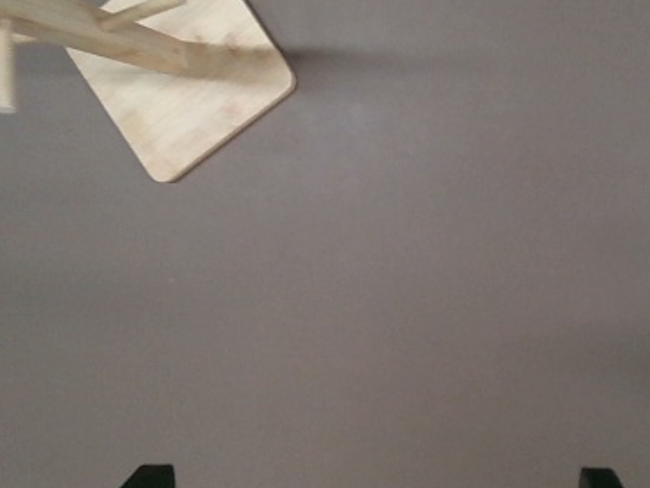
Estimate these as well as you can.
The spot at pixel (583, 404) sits 22.2 inches from the camera.
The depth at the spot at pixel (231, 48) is 24.1 inches.
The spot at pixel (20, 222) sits 27.4 inches from the camera.
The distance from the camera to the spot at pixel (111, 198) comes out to 26.3 inches.
